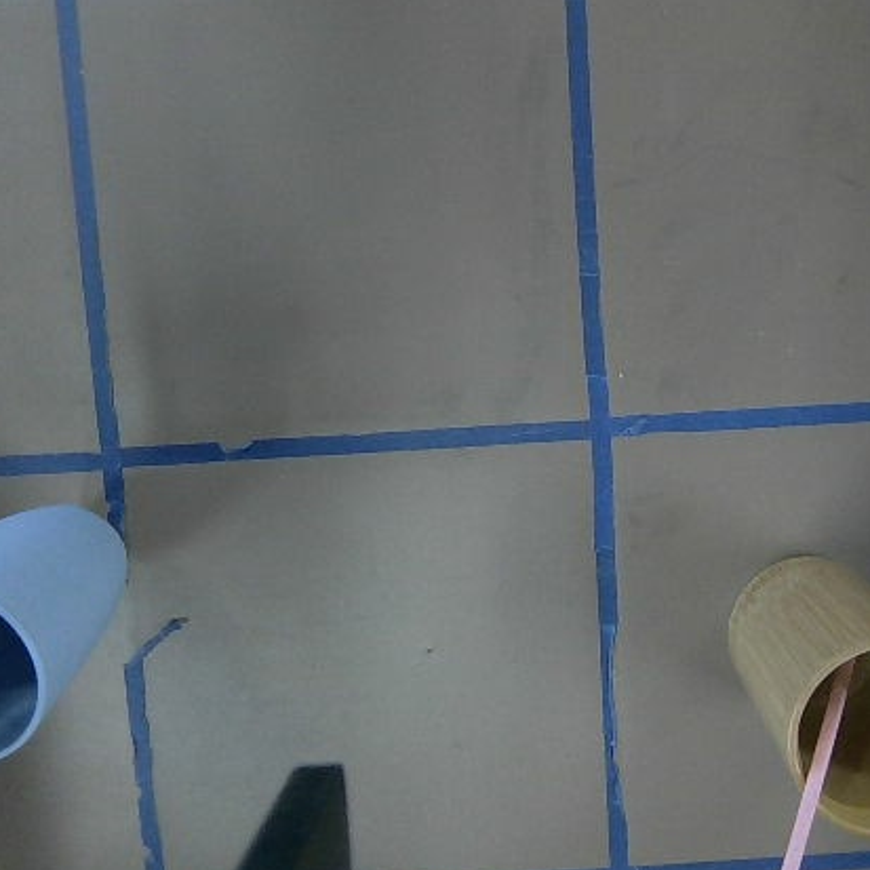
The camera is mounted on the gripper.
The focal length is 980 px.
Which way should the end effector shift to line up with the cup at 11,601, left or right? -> left
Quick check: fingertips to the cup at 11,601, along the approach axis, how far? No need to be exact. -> approx. 21 cm
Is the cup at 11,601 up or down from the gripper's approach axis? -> down
